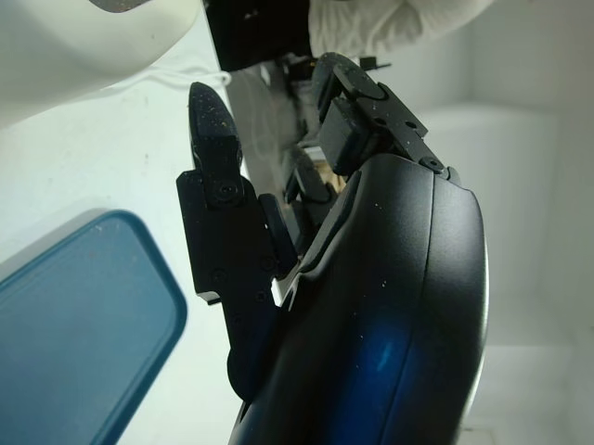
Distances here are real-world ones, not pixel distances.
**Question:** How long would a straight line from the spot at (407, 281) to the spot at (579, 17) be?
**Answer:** The straight-line distance between the spot at (407, 281) and the spot at (579, 17) is 3358 mm.

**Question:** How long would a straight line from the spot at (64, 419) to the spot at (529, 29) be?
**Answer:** The straight-line distance between the spot at (64, 419) and the spot at (529, 29) is 3580 mm.

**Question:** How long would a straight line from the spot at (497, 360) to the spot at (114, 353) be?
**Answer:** The straight-line distance between the spot at (497, 360) and the spot at (114, 353) is 3753 mm.

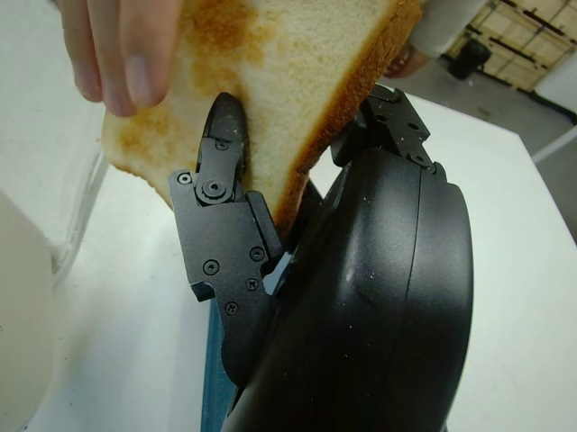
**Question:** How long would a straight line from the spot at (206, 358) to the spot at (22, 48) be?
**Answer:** The straight-line distance between the spot at (206, 358) and the spot at (22, 48) is 350 mm.

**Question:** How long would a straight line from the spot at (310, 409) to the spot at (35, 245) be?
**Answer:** The straight-line distance between the spot at (310, 409) and the spot at (35, 245) is 181 mm.

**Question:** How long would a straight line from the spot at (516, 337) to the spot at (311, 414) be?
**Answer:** The straight-line distance between the spot at (516, 337) and the spot at (311, 414) is 363 mm.

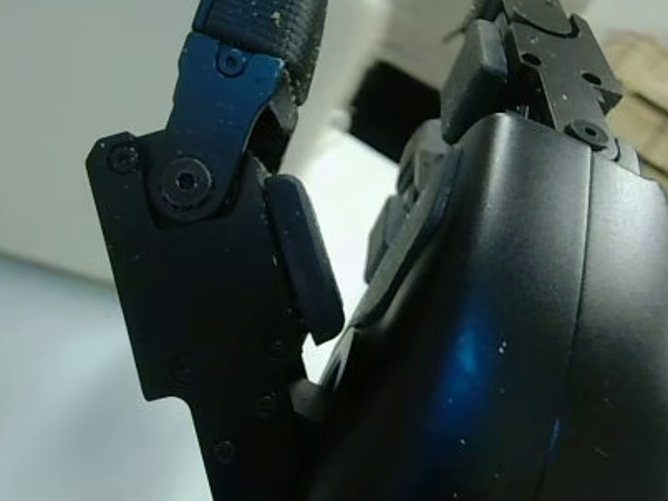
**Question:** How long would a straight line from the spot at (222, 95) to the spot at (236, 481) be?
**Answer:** The straight-line distance between the spot at (222, 95) and the spot at (236, 481) is 58 mm.

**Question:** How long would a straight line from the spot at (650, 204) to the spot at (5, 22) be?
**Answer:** The straight-line distance between the spot at (650, 204) and the spot at (5, 22) is 255 mm.

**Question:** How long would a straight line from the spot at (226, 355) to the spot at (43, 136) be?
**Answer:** The straight-line distance between the spot at (226, 355) and the spot at (43, 136) is 223 mm.

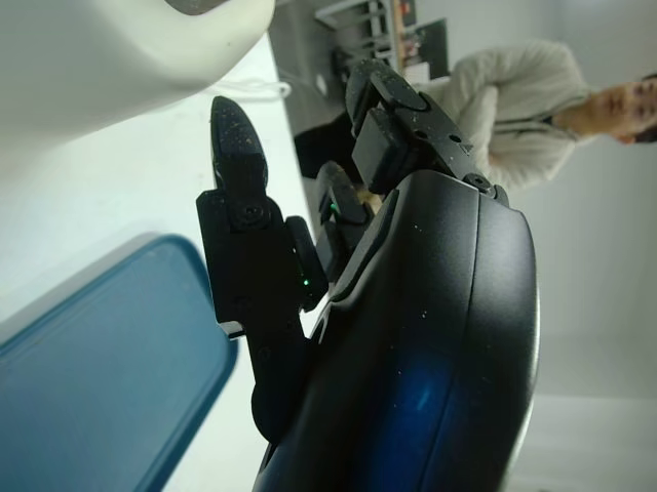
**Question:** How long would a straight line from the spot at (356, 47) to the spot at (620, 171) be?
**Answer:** The straight-line distance between the spot at (356, 47) and the spot at (620, 171) is 2547 mm.

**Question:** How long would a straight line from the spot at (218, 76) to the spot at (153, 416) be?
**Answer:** The straight-line distance between the spot at (218, 76) and the spot at (153, 416) is 241 mm.

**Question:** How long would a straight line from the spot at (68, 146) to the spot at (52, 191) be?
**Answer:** The straight-line distance between the spot at (68, 146) and the spot at (52, 191) is 32 mm.

